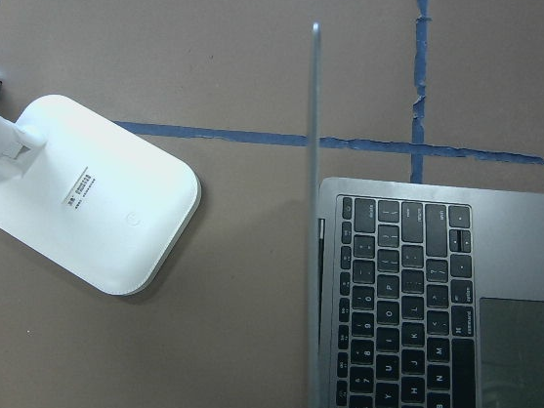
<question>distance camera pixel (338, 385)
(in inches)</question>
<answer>approximately 13.3 in</answer>
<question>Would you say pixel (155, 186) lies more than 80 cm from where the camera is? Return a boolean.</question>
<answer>false</answer>
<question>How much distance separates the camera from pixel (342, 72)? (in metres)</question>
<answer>approximately 0.400 m</answer>
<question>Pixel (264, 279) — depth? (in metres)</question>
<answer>approximately 0.365 m</answer>
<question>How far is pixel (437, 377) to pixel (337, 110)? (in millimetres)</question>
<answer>approximately 227 mm</answer>
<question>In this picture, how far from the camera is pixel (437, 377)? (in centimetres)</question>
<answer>approximately 33.6 cm</answer>
